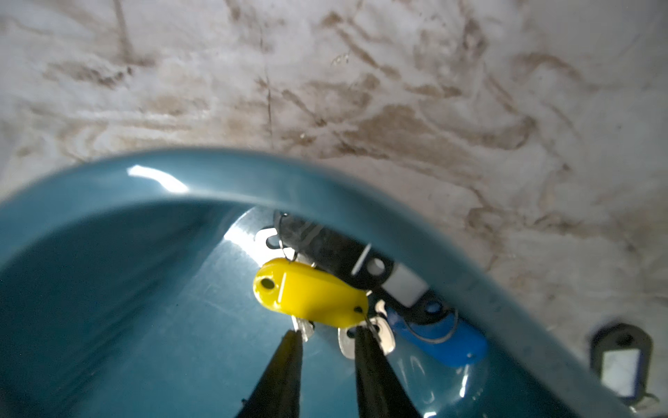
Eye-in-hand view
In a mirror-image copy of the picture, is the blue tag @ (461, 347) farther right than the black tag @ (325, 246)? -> no
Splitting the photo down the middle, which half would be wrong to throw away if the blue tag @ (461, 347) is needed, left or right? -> right
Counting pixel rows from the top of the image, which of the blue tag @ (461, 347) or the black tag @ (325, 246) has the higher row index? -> the blue tag
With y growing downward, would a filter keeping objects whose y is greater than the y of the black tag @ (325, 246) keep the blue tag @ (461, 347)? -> yes
